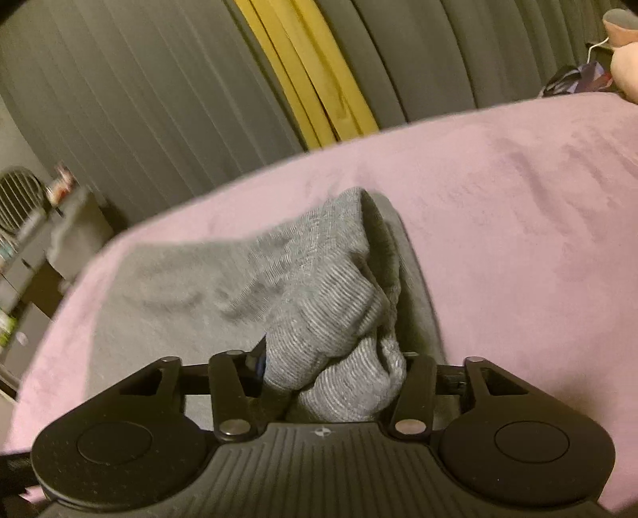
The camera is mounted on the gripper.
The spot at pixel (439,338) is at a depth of 19 cm.
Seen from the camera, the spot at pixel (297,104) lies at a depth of 106 cm.
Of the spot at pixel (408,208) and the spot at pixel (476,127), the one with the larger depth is the spot at pixel (476,127).
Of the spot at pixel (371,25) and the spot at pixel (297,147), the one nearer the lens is the spot at pixel (371,25).
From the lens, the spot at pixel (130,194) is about 152 cm away.
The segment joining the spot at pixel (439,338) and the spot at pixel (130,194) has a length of 195 cm.
